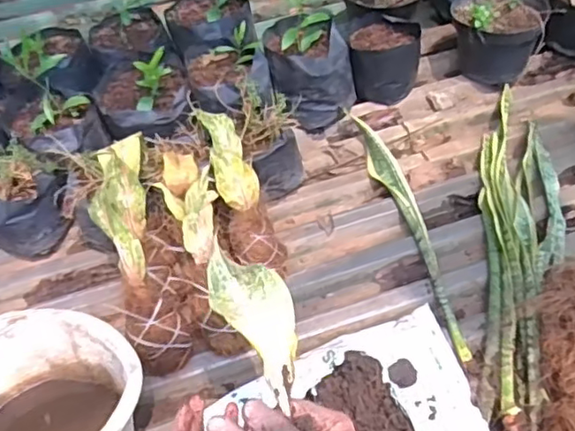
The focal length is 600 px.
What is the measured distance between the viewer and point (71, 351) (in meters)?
0.74

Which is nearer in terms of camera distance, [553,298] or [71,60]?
[553,298]

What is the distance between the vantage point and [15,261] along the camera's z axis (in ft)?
3.31

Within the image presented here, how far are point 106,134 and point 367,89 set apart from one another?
1.546 feet

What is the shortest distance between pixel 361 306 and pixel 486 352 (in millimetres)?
179

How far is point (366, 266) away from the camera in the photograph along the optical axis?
0.91 m

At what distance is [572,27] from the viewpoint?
106.1 centimetres

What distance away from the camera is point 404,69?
109.2cm

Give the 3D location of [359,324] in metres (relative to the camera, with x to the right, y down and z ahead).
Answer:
(0.101, 0.154, 0.848)

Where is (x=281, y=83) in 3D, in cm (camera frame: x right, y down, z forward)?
(-1.0, -23.0, 104.9)

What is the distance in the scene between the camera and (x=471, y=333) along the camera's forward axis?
824mm

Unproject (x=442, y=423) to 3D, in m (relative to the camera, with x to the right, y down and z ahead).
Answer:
(0.178, 0.239, 0.689)

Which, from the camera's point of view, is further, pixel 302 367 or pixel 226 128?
pixel 226 128

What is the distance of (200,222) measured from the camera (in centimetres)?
81.6

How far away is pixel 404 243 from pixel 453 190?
5.67 inches

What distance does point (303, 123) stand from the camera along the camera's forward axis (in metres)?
1.10

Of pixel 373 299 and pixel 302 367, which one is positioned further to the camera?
pixel 373 299

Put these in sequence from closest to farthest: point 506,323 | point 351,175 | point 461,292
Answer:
point 506,323 → point 461,292 → point 351,175

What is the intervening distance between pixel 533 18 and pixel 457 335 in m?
0.60

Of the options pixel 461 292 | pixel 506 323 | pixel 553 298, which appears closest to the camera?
pixel 553 298

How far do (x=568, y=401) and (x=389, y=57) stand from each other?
0.66m

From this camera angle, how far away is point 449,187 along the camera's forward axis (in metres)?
0.99

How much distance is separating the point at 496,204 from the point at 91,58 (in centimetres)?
71.8
